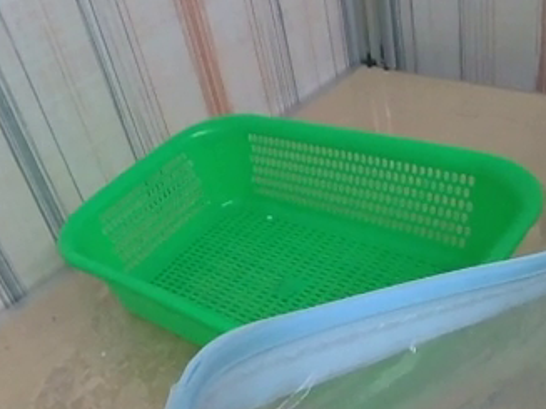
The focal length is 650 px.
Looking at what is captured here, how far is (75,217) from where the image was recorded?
0.611 meters

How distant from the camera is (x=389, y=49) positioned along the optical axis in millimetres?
1024

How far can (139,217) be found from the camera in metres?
0.669

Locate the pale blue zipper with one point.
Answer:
(391,326)

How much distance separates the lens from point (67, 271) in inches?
29.09

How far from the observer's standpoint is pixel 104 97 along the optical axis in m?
0.733

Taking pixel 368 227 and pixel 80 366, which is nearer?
pixel 80 366

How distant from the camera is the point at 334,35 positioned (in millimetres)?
992

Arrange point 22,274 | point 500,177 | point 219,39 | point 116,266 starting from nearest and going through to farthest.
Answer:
point 500,177 → point 116,266 → point 22,274 → point 219,39

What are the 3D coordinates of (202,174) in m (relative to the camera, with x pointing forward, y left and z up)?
(0.723, 0.079, 0.033)

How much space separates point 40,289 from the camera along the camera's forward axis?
2.375 ft

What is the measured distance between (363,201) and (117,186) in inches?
9.56

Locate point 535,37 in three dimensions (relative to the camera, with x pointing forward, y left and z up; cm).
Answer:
(87.6, -32.0, 20.6)

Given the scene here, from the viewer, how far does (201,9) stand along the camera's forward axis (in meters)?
0.800

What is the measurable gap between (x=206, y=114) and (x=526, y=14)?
0.412 m

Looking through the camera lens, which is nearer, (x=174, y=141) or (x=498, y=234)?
(x=498, y=234)

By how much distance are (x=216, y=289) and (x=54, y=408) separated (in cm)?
18.9

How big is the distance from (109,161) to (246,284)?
246 mm
